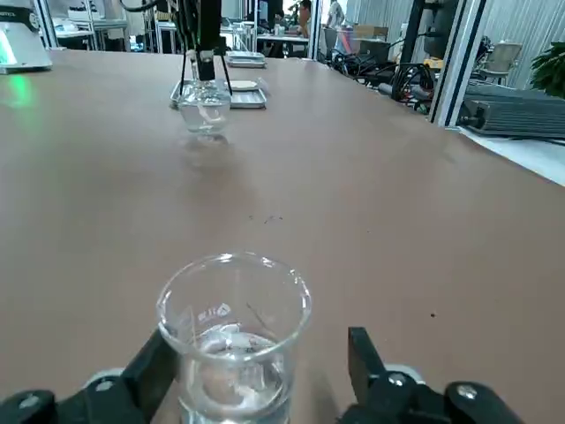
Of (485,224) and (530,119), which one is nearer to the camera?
(485,224)

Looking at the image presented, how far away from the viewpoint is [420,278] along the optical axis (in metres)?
0.26

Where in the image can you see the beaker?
[234,340]

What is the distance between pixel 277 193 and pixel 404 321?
0.20 m

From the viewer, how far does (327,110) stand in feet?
2.42

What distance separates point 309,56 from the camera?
5.448ft

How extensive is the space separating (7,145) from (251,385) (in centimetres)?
50.5

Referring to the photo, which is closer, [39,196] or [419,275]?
[419,275]

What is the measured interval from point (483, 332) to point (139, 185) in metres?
0.34

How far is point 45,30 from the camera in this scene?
1.42 metres

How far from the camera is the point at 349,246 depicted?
0.970ft

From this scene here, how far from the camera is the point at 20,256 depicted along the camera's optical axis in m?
0.25

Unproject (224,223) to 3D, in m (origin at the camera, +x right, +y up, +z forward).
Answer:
(-0.054, -0.009, 0.313)

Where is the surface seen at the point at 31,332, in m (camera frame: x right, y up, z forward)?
(-0.146, -0.069, 0.196)

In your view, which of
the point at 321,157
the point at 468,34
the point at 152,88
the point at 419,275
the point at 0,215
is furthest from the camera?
the point at 152,88

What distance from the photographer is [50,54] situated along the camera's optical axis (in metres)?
1.27

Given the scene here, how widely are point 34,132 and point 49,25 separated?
1299 millimetres

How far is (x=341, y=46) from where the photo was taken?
1.57 m
